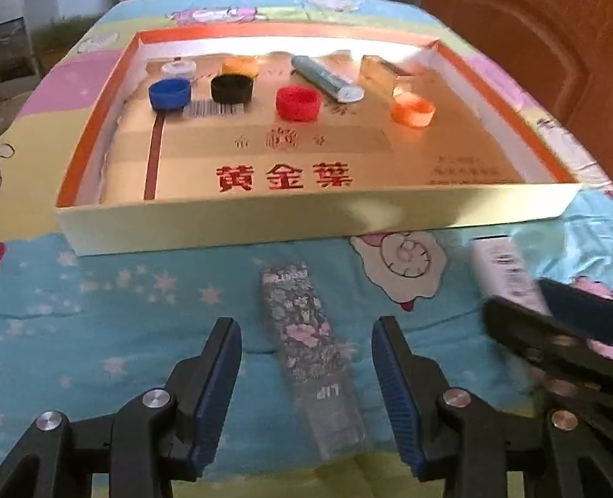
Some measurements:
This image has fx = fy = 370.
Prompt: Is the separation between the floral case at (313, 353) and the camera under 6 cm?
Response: No.

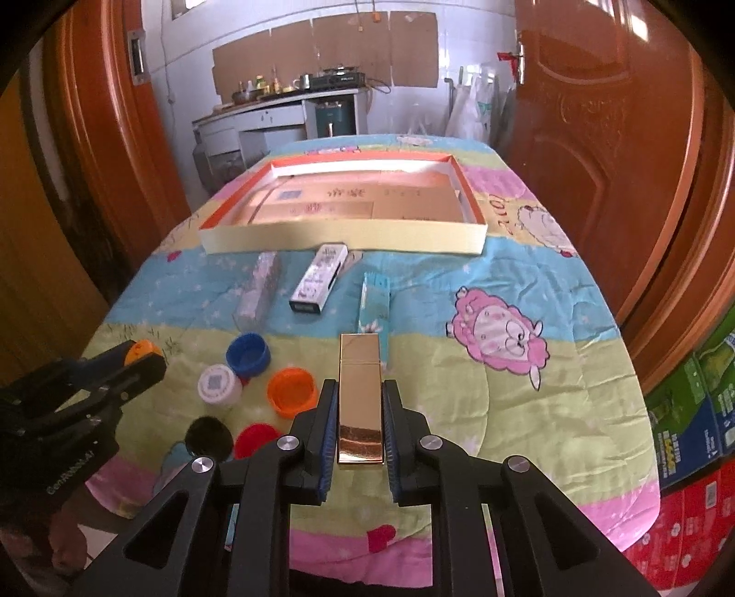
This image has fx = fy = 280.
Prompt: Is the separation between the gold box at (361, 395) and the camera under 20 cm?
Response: Yes.

